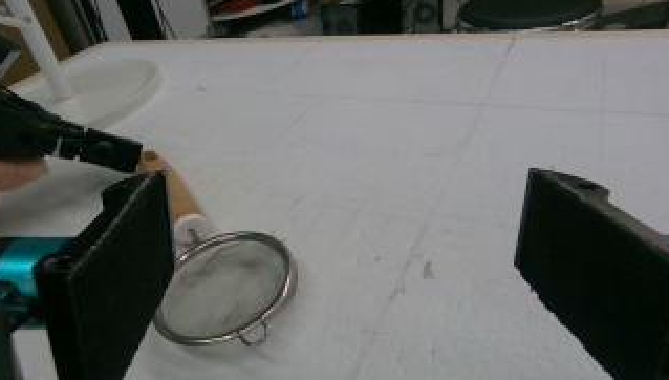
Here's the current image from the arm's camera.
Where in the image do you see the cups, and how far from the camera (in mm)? Not in the image
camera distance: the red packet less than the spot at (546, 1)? Red packet not visible
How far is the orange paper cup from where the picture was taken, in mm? Not in this picture
